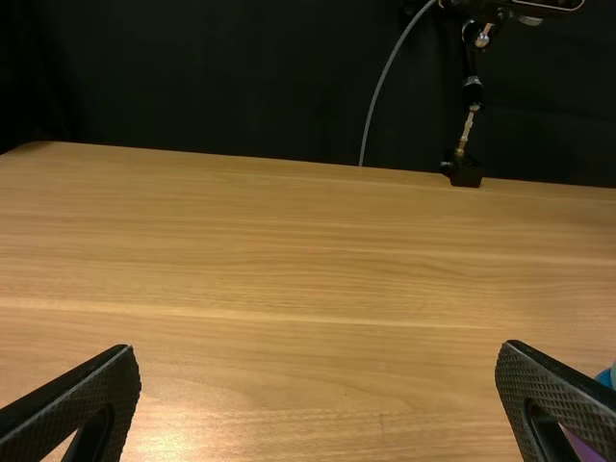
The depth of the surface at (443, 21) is 603 millimeters.
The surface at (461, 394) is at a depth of 263 millimeters.
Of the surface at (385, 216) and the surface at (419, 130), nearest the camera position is the surface at (385, 216).
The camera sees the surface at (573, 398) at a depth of 62 millimeters.
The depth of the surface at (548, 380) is 67 millimeters.
